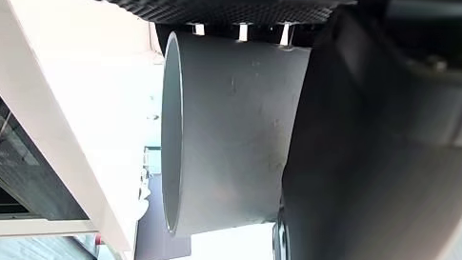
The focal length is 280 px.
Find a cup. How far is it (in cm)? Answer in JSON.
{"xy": [234, 137], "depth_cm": 8.6}
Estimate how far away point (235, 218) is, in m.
0.093
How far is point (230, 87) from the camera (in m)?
0.088
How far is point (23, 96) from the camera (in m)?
0.219
